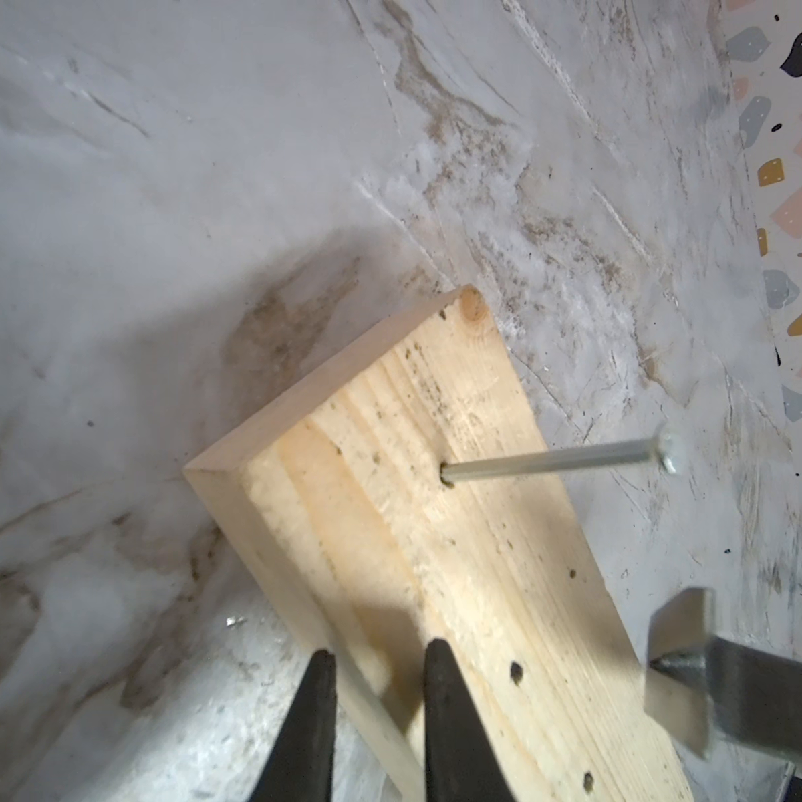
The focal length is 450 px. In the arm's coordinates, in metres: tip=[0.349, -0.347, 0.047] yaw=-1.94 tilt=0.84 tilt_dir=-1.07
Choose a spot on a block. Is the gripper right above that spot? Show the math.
Block: at (391, 561)
Spot straight below the gripper: (363, 673)
Gap right in the picture ≈ 0.000 m
Gap up in the picture ≈ 0.022 m
Picture right, in the arm's axes = (cos(yaw), sin(yaw)) = (cos(-1.94), sin(-1.94)) = (-0.361, -0.933)
Picture up, in the arm's axes = (-sin(yaw), cos(yaw)) = (0.933, -0.361)
Move = gap right × picture right + gap up × picture up = 0.000 × (-0.361, -0.933) + 0.022 × (0.933, -0.361) = (0.021, -0.008) m
Goal = tip + move = (0.349, -0.347) + (0.021, -0.008) = (0.370, -0.355) m
Length of the move = √(0.021² + (-0.008)²) = 0.022 m
Lined up (within 0.02 m)? 0.022 ≥ 0.02, so no
